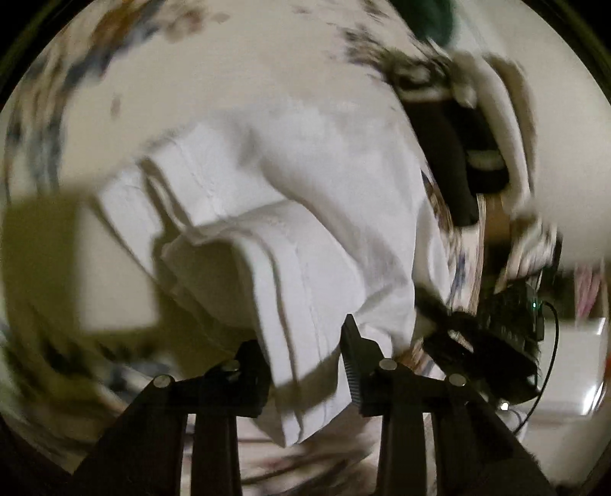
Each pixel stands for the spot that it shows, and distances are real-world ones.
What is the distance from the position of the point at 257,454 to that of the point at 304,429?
111mm

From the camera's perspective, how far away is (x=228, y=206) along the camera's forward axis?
121 millimetres

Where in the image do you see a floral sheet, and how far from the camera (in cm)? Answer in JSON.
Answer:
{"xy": [229, 65], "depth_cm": 12.6}

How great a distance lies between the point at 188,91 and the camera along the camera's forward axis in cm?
11.0

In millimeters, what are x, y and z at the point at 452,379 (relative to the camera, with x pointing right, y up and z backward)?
(52, -42, -63)

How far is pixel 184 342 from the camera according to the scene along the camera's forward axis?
12.1 cm

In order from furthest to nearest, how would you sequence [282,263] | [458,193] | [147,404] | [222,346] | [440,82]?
[458,193] > [440,82] > [222,346] > [282,263] > [147,404]

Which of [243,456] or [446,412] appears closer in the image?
[446,412]

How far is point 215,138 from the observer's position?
0.118 metres

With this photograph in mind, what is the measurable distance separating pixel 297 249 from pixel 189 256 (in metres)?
0.054

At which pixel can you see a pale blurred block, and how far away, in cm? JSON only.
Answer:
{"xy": [115, 267], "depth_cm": 9.4}

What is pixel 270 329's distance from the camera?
8.4 centimetres

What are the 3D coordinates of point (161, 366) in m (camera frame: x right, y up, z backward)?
(-0.088, -0.065, -0.112)

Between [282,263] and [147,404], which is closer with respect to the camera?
[147,404]

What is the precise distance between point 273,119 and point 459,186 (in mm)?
344

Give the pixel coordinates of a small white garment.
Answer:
(306, 198)

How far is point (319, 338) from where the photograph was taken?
0.096 m

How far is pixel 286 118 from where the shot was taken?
5.71 inches

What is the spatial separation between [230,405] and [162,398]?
0.077ft

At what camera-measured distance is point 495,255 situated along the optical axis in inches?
56.95
